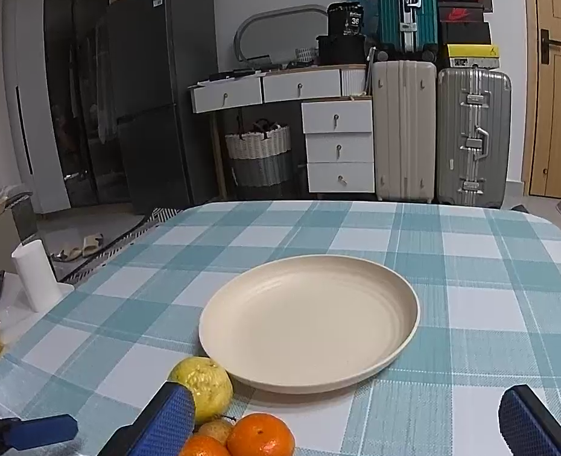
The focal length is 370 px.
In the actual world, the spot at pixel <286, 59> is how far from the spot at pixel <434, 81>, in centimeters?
108.6cm.

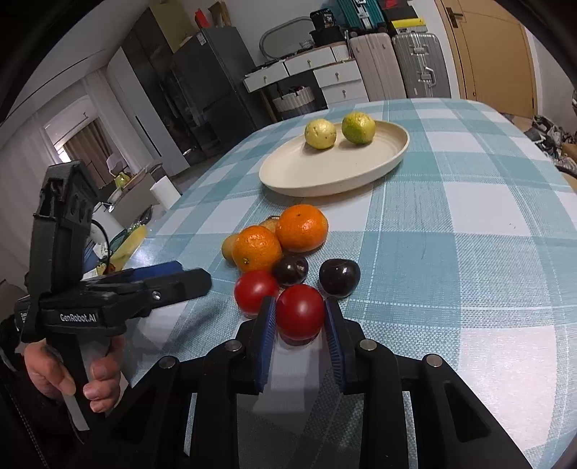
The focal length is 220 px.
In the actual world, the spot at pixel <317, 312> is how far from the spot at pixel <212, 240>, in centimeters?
18.8cm.

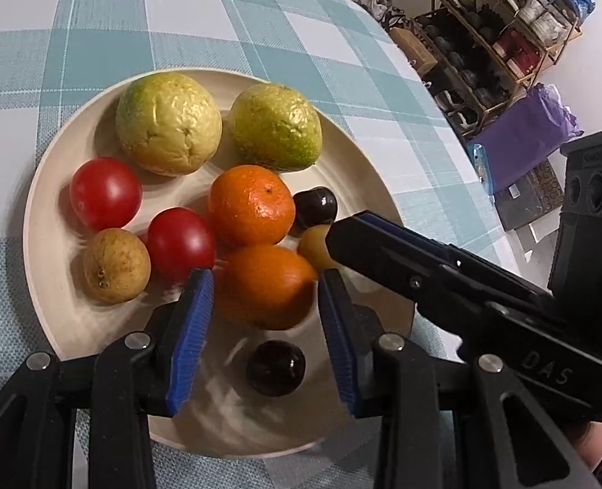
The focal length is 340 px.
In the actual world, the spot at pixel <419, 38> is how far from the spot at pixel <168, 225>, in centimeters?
191.4cm.

